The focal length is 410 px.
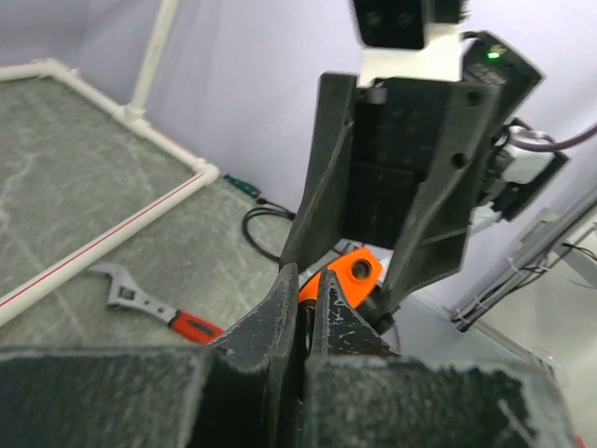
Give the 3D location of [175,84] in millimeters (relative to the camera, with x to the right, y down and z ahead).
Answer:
(-255, -290, 878)

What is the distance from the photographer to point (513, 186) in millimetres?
537

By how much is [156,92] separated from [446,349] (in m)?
0.807

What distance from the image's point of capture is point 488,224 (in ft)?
1.859

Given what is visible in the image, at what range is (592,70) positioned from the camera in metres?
0.649

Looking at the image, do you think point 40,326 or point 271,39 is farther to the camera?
point 271,39

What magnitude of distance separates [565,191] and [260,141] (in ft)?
2.017

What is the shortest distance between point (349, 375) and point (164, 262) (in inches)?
24.88

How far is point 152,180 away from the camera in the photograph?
2.492 feet

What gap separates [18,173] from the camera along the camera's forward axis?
628mm

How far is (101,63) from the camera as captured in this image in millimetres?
911

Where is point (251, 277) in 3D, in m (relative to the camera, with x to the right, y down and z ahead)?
(-0.076, 0.090, 0.692)

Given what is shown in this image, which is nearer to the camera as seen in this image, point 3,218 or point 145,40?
point 3,218

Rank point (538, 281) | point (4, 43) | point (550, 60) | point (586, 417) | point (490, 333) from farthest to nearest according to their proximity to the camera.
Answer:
point (586, 417), point (538, 281), point (490, 333), point (4, 43), point (550, 60)

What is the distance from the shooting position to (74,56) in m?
0.910

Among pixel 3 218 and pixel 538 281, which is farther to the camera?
pixel 538 281

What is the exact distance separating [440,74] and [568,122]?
0.623 metres

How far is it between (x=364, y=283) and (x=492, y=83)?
187 millimetres

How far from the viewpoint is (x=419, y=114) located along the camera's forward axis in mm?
223

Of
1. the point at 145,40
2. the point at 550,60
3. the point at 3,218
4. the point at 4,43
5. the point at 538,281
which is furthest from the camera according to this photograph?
the point at 538,281

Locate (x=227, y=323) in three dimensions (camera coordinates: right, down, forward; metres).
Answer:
(-0.100, 0.142, 0.594)

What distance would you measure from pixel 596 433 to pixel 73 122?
5.246ft

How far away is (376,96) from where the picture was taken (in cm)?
23.2
